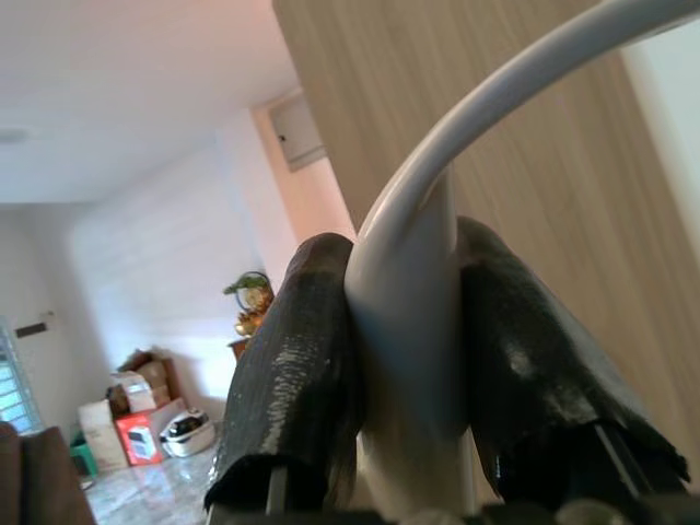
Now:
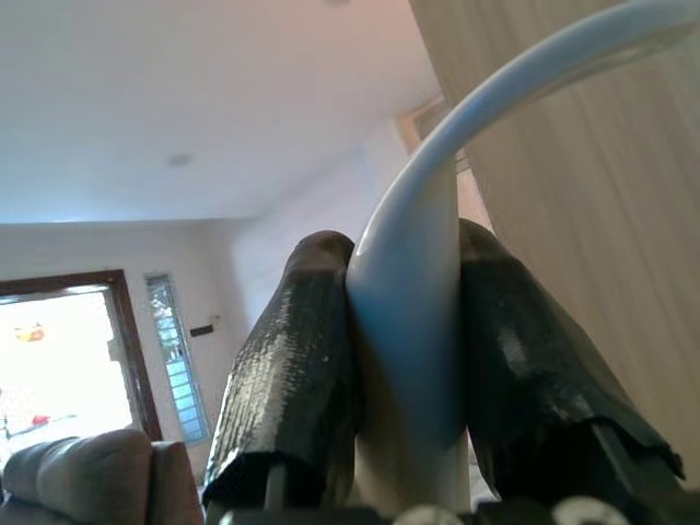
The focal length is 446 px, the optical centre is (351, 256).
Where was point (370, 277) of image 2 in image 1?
moved
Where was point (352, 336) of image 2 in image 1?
on the gripper
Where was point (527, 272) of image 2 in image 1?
on the gripper
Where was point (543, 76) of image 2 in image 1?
on the gripper
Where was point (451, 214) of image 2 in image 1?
on the gripper
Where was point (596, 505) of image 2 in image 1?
on the gripper
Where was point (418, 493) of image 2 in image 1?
on the gripper
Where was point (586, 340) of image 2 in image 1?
on the gripper
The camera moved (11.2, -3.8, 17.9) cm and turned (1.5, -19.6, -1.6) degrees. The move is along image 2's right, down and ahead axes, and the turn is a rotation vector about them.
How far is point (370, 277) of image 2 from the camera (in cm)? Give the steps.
Match in image 1: it moved, so can't triangulate
Estimated depth ≈ 6.4 cm
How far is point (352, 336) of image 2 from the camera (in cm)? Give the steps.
Match in image 1: it moves with the camera, so can't triangulate
Estimated depth ≈ 6.6 cm
